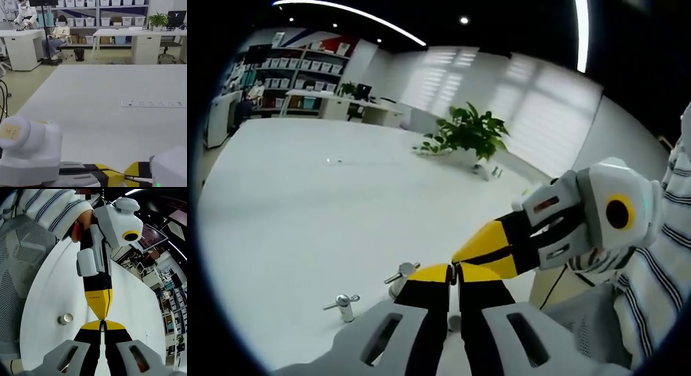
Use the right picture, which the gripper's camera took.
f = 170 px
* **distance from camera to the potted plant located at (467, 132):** 84 cm
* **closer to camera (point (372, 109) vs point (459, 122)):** Point (459, 122)
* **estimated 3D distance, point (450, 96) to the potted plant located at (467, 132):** 248 cm
